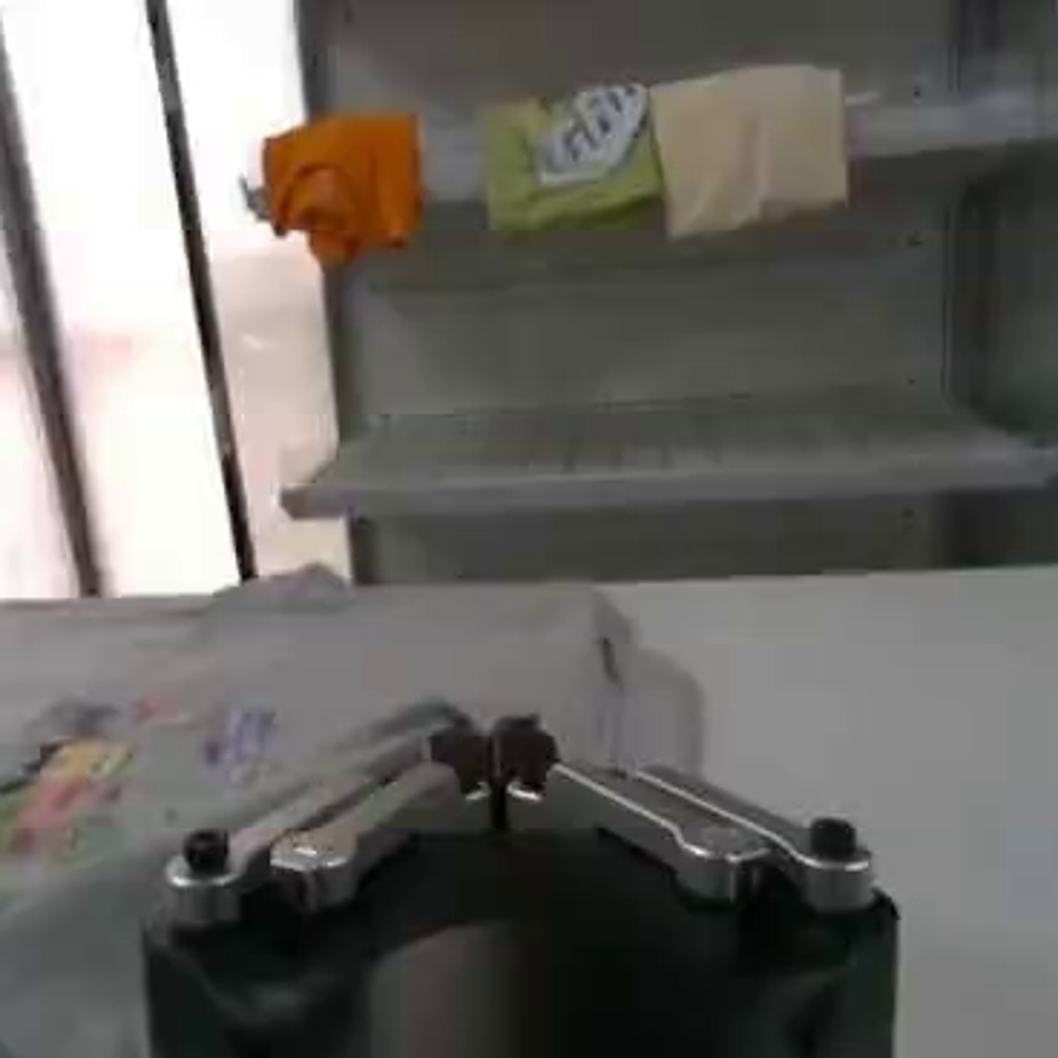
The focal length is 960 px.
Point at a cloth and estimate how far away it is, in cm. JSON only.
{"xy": [746, 122], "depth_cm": 100.5}
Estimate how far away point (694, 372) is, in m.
1.45
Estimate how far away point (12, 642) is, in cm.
62.5
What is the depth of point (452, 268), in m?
1.46
